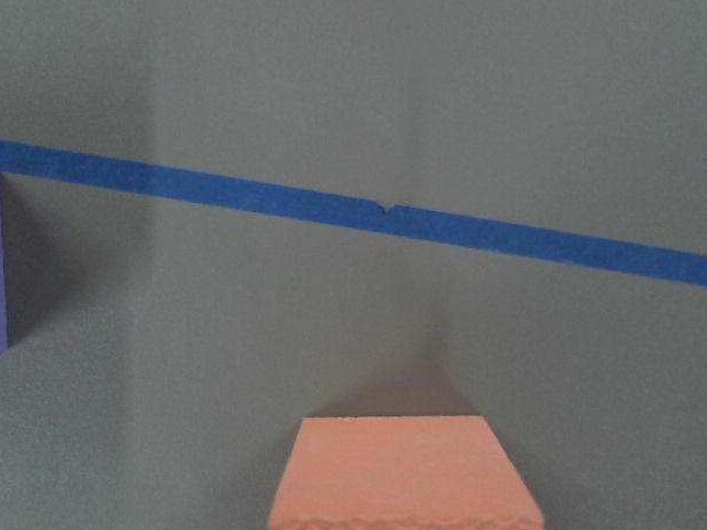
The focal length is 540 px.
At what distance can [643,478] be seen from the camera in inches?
7.06

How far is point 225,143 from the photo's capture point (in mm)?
173

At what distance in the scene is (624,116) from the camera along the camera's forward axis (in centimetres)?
16.9

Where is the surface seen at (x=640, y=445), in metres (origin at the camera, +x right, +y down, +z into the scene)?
(0.096, 0.061, 0.178)

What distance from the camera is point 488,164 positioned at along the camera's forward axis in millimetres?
171

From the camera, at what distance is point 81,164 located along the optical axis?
17.4cm

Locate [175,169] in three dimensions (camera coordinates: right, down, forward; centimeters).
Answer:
(-5.7, -3.1, 17.4)

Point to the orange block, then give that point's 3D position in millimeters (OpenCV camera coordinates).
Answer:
[401,474], at (12, 54, 138)

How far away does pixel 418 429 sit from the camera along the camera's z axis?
0.548ft

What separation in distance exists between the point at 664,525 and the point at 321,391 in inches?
4.94

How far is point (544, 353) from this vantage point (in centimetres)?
17.6

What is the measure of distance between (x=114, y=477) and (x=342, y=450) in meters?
0.085

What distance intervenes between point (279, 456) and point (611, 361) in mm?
114

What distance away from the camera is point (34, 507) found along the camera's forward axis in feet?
0.601

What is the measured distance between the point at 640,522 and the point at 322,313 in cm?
12.9
